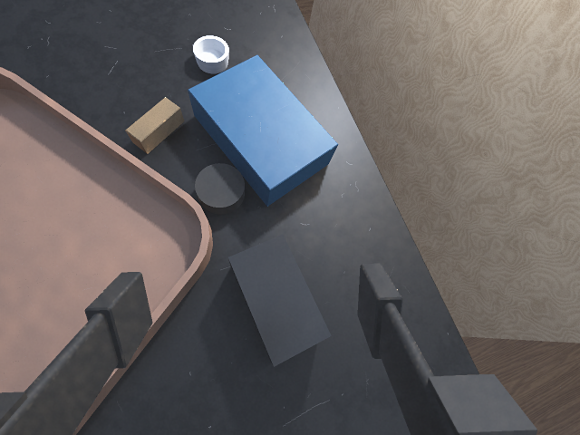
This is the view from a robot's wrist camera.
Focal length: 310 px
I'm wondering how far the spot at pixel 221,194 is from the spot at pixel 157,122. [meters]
0.10

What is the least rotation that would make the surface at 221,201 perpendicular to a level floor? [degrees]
90

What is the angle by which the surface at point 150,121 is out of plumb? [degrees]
90

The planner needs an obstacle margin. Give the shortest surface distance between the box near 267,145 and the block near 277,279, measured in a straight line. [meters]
0.04

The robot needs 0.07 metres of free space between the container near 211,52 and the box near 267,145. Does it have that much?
No.

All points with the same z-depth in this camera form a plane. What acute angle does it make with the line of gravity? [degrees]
70

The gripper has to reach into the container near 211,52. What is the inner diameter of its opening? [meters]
0.03

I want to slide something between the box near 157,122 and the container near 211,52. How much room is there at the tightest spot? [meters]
0.07

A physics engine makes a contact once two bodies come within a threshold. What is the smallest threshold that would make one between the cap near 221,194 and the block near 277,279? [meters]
0.05

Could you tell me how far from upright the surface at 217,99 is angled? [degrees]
90

